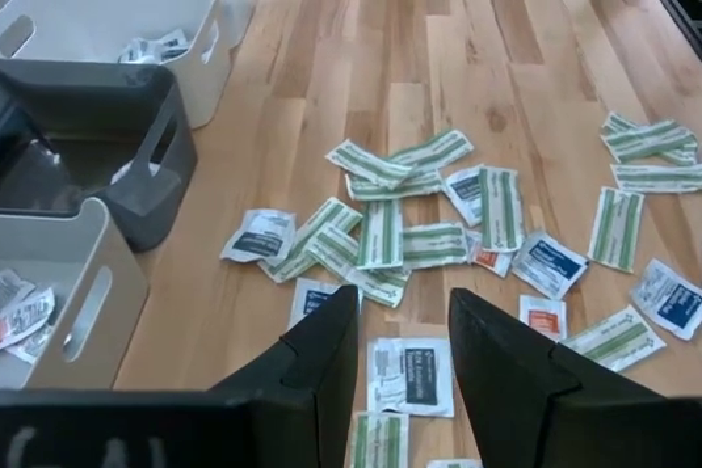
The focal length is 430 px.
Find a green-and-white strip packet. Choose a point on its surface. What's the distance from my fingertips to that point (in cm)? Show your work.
Where the fingertips would meet: pixel (410, 313), depth ≈ 11.0 cm
Green-and-white strip packet: pixel (612, 251), depth ≈ 33.9 cm
Forward = object depth - fingertip depth = 33.9 - 11.0 = 22.9 cm
Right of the fingertips ≈ 18.3 cm
Down from the fingertips ≈ -1.0 cm
Straight-line distance = √(forward² + right² + down²) = √(22.9² + 18.3² + (-1.0)²) = 29.3 cm
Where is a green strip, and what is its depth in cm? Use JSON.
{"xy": [635, 332], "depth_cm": 30.0}
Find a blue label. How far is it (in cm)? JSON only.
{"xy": [679, 308], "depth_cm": 31.0}
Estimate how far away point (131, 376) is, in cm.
28.2
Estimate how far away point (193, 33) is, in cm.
45.9
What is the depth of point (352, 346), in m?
0.09
